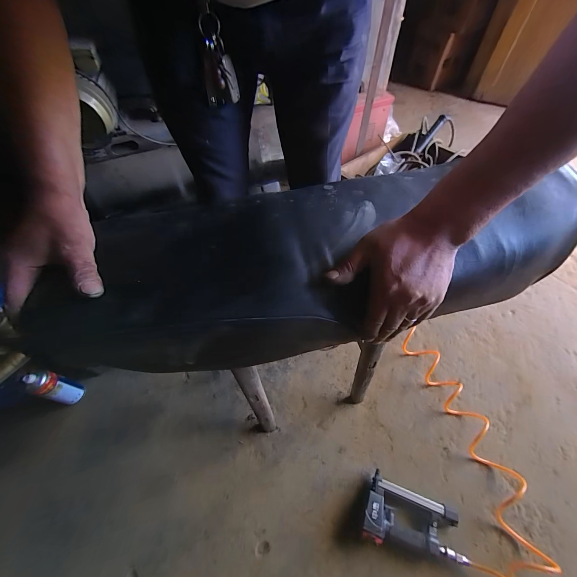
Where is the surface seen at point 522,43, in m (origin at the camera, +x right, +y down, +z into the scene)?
(1.370, -1.430, 1.522)

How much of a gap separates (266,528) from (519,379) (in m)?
0.84

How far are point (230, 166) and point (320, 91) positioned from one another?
218mm

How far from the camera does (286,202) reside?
0.36 m

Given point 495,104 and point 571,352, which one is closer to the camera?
point 571,352

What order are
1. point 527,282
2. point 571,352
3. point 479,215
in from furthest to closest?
1. point 571,352
2. point 527,282
3. point 479,215

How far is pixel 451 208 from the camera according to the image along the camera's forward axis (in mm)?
262

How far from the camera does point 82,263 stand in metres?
0.27

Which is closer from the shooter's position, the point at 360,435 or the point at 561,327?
the point at 360,435

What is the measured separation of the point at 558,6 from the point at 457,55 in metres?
0.50

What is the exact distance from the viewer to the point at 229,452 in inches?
29.37

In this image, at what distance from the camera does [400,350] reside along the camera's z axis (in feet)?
2.86

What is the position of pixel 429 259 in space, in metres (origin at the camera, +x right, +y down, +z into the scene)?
(0.146, -0.030, 0.270)

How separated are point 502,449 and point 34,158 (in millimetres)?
1109

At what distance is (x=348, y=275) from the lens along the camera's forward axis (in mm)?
278

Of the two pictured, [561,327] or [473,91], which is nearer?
[561,327]

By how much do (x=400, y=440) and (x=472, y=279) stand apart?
0.60m

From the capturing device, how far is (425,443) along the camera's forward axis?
2.367 ft

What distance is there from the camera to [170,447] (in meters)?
0.75

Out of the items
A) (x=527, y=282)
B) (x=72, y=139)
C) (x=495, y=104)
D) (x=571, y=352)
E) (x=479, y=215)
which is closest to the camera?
(x=479, y=215)

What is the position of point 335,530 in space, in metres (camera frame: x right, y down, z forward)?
(0.117, 0.597, 0.642)

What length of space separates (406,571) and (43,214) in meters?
0.95

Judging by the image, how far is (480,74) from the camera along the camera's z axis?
5.672 feet
